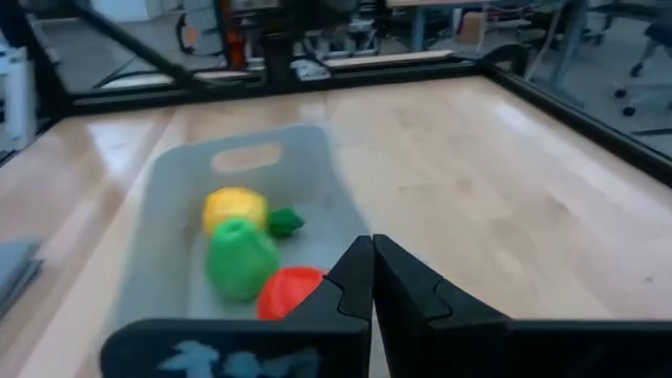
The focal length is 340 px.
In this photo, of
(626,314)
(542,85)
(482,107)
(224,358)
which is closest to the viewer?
(224,358)

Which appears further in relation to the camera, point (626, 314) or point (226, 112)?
point (226, 112)

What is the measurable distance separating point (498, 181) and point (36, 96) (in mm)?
642

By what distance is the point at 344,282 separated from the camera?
0.232 feet

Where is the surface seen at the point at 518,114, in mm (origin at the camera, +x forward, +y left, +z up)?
(469, -251, 103)

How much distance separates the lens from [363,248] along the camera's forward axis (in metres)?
0.092

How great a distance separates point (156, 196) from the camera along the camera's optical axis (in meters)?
0.266

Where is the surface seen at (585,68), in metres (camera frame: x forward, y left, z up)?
(2.963, -2.184, 1.060)

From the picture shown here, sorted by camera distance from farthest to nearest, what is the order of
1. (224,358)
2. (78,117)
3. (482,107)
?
1. (78,117)
2. (482,107)
3. (224,358)

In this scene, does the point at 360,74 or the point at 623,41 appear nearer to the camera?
the point at 360,74

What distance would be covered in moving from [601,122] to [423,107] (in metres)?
0.216

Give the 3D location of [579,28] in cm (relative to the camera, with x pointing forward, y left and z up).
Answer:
(228.1, -163.9, 108.6)

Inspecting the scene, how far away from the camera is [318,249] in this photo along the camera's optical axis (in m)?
0.278

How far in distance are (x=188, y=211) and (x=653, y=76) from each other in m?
3.698

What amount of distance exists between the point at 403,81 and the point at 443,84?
0.222 ft

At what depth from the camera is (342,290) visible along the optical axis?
6.7cm

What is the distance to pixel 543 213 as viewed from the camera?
0.302 meters

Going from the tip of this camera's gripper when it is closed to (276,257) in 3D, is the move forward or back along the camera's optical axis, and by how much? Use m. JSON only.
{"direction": "forward", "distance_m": 0.130}

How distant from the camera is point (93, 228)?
313 millimetres

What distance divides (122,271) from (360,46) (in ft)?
6.256

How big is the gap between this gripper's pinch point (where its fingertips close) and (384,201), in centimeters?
22.2

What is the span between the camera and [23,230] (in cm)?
31.4

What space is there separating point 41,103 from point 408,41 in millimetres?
2230

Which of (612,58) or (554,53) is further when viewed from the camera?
(612,58)

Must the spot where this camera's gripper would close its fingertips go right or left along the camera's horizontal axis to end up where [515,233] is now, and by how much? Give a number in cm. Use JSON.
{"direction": "right", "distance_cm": 13.9}

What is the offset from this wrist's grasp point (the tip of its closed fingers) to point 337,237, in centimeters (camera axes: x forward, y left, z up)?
(18.0, 1.0, -2.2)

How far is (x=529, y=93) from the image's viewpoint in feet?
1.648
